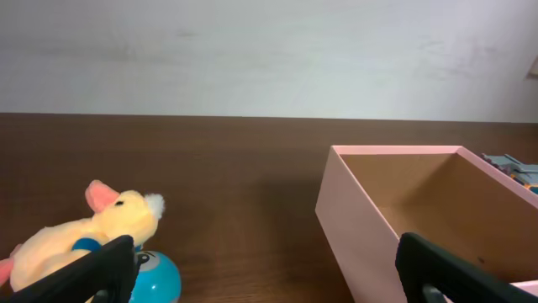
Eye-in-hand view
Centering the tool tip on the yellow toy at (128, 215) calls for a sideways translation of 0.123 m to the left.
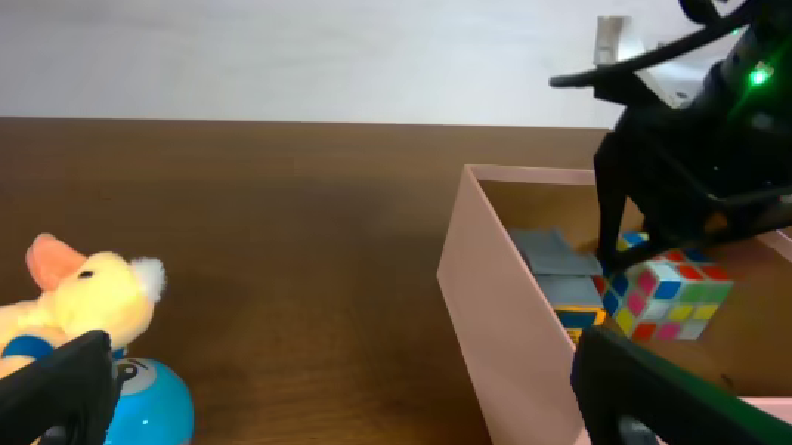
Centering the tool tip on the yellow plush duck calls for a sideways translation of 0.123 m to the left.
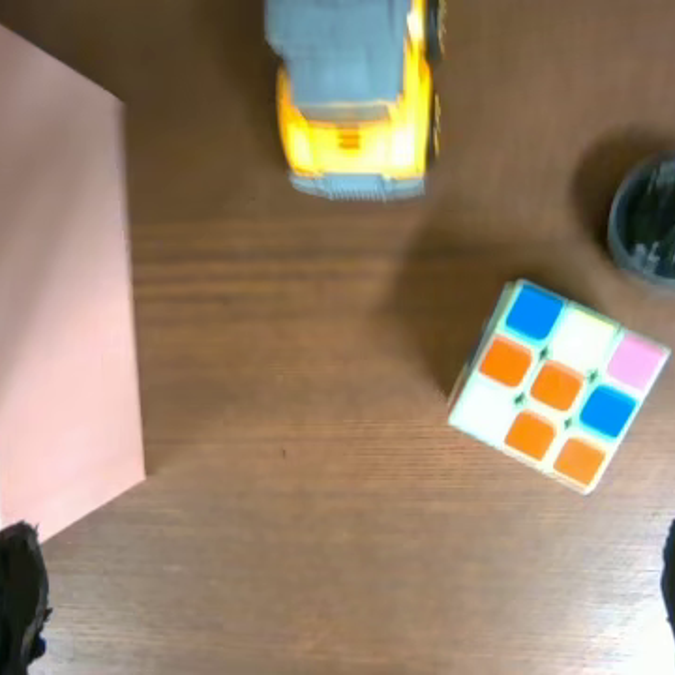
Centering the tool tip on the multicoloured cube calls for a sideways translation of 0.077 m to the right.
